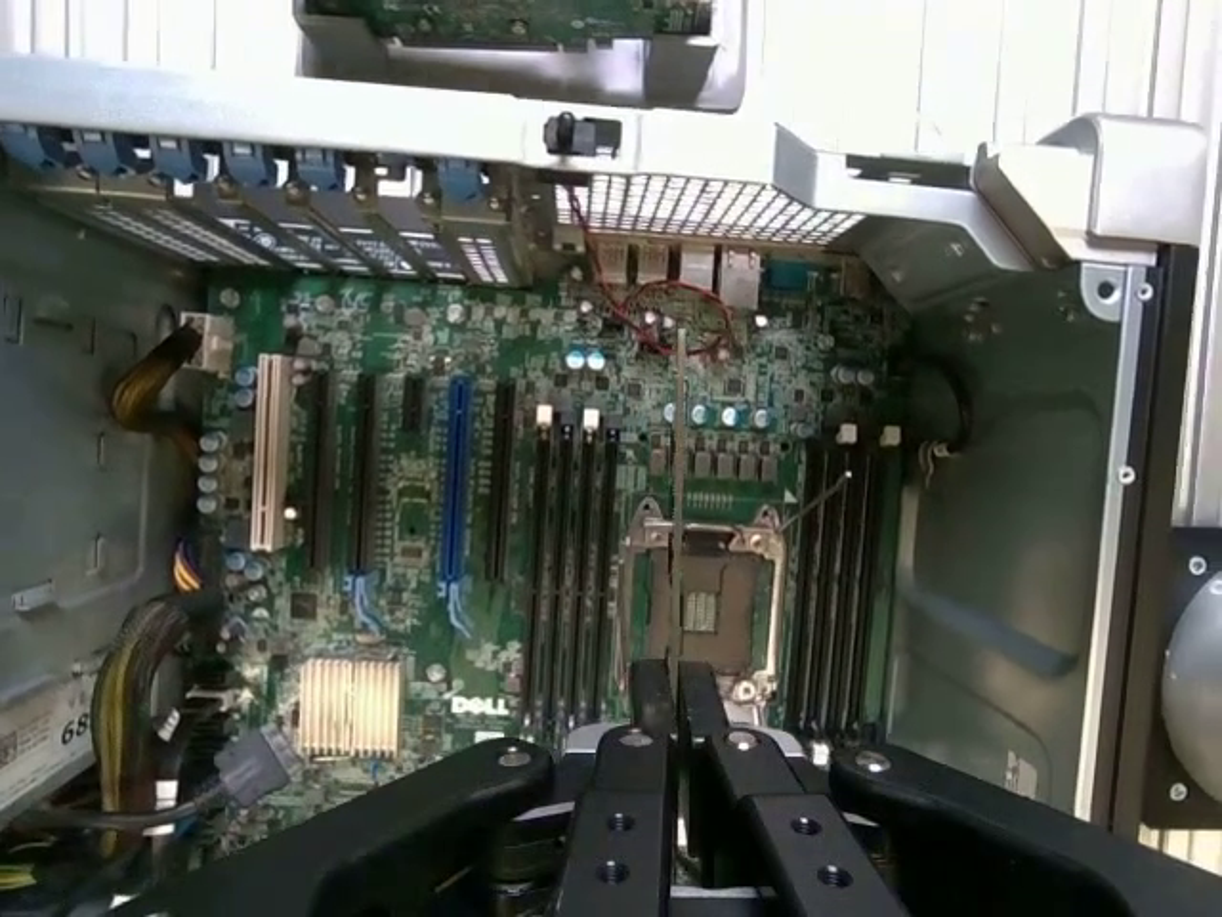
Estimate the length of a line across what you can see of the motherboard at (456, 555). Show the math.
Real span ≈ 29.9 cm
Opposite edges: (223, 562), (876, 545)
Span in pixels = √((876 - 223)² + (562 - 545)²) = 653 px
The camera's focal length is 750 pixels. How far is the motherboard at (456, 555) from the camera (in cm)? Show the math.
Depth = focal length · real span / span in pixels = 750 · 29.9 / 653 = 34.3 cm
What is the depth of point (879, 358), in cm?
35.0
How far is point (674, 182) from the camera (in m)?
0.212
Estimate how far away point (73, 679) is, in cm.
27.5
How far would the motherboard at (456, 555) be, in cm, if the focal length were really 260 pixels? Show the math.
Depth = focal length · real span / span in pixels = 260 · 29.9 / 653 = 11.9 cm
